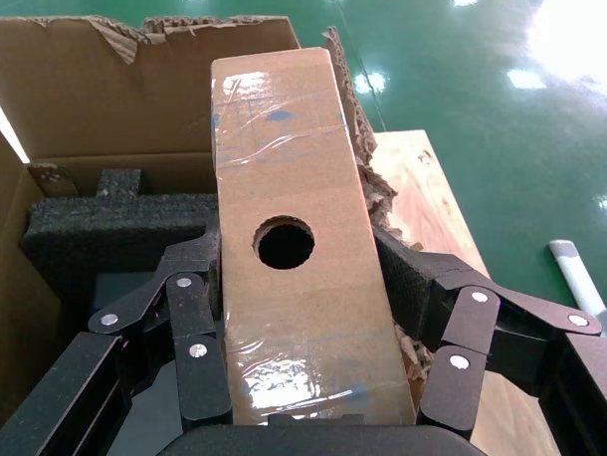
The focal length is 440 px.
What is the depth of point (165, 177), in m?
0.472
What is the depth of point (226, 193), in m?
0.149
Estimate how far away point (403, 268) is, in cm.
13.1
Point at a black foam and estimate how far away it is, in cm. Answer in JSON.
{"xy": [103, 234], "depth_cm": 41.9}
